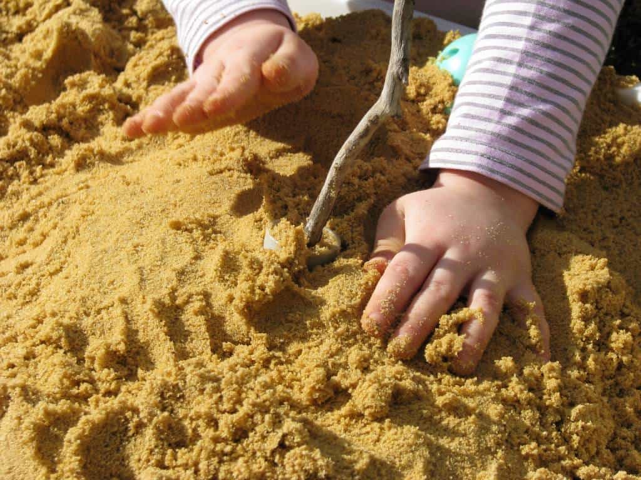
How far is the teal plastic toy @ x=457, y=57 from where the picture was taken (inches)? About 20.9 in.
